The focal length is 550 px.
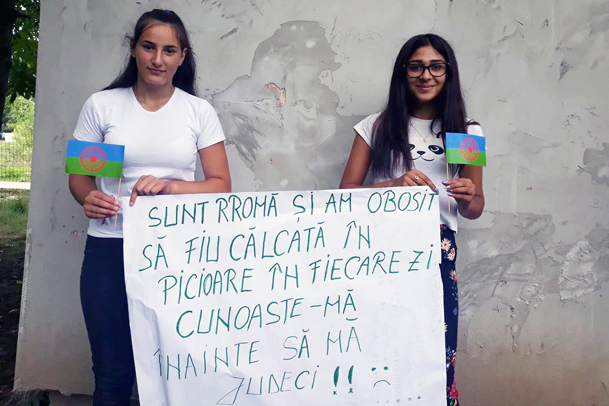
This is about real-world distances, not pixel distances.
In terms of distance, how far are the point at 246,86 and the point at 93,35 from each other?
2.73ft

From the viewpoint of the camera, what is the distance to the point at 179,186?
2.04 m

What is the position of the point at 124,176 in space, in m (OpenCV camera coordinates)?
(-0.67, -0.10, 2.05)

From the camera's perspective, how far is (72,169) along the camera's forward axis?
195 cm

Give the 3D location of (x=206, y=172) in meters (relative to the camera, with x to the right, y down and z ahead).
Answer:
(-0.39, -0.12, 2.18)

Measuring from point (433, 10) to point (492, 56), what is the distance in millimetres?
387

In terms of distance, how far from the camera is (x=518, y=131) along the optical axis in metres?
2.88

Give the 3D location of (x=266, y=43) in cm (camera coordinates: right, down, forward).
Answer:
(-19, -82, 282)

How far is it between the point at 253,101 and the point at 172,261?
3.70ft

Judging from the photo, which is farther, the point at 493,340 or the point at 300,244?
the point at 493,340

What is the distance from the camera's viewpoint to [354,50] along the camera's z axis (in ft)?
9.26

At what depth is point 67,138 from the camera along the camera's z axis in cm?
284

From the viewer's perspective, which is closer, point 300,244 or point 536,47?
point 300,244

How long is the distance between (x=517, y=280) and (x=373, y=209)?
1.26m

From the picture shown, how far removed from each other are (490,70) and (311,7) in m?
0.98

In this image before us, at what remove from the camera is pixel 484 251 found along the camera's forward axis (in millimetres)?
2920

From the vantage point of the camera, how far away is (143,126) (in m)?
2.05

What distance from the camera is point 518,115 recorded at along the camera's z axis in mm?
2871

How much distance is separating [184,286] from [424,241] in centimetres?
92

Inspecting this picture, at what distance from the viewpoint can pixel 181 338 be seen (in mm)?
1984

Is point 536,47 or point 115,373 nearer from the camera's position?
point 115,373
